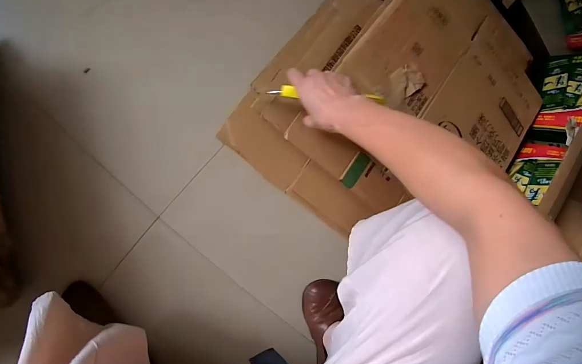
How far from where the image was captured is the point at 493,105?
616mm

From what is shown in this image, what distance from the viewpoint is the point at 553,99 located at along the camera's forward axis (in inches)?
25.08

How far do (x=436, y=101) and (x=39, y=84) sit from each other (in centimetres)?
66.0

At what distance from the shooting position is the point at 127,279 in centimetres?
52.0

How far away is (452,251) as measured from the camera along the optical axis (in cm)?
30.0

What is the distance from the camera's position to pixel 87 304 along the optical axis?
1.622 ft

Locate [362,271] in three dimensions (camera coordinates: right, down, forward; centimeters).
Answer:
(7.8, 9.4, 36.3)

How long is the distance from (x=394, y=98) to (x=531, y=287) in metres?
0.440

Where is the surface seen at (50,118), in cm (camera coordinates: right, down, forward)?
(-36.5, -10.7, 44.5)

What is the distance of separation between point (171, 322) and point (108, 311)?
111 mm

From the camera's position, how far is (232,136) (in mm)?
532

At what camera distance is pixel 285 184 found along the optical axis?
56.7 cm

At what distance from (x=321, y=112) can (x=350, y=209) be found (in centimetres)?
21.5

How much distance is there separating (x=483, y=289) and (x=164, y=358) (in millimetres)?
533

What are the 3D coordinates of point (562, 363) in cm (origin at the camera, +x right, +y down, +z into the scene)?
(13.6, 8.2, 11.6)

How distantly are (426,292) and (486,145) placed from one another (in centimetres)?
45.4

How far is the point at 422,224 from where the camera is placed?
325mm

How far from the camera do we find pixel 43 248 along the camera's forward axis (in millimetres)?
462
